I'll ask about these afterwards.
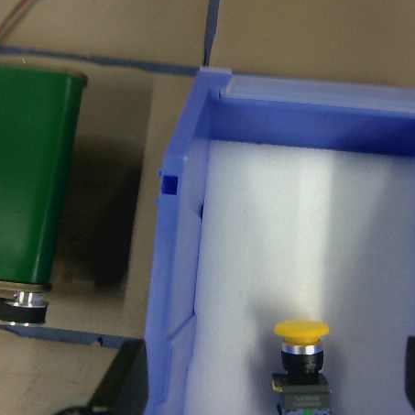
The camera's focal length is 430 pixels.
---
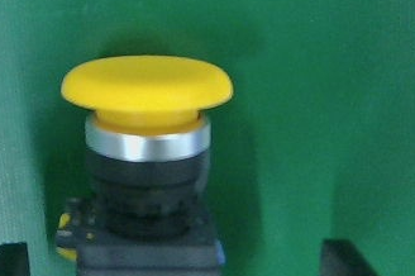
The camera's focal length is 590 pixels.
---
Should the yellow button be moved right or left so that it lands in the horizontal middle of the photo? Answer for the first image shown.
left
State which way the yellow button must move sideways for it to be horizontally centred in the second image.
right
